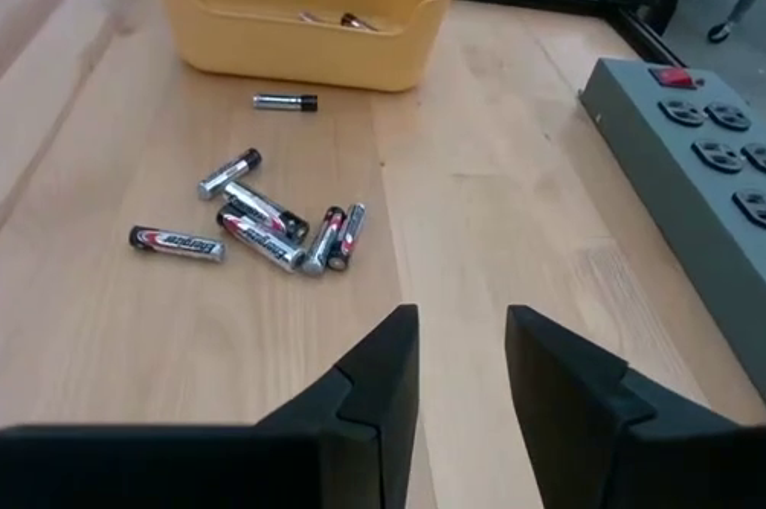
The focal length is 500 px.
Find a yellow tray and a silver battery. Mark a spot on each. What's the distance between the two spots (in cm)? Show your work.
Yellow tray: at (237, 0), depth ≈ 41.2 cm
Silver battery: at (247, 229), depth ≈ 24.2 cm
Offset across the image ≈ 20.7 cm
Depth offset = 41.2 − 24.2 = 17.0 cm
Straight-line distance = √(offset across the image² + depth offset²) = √(20.7² + 17.0²) = 26.8 cm
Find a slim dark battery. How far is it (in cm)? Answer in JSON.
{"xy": [339, 258], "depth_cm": 24.4}
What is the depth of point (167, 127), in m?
0.299
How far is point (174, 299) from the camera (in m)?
0.220
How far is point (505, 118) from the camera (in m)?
0.381
